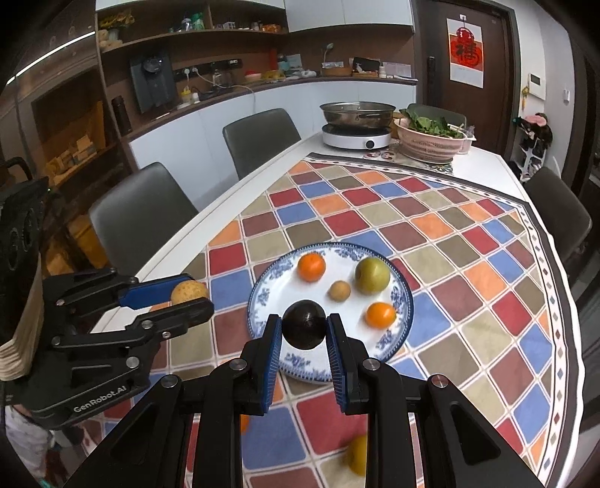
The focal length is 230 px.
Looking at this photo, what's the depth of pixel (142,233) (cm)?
68.7 cm.
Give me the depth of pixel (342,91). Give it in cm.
150.3 cm.
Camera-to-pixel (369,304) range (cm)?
29.4 cm.
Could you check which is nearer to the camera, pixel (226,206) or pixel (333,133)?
Pixel (226,206).
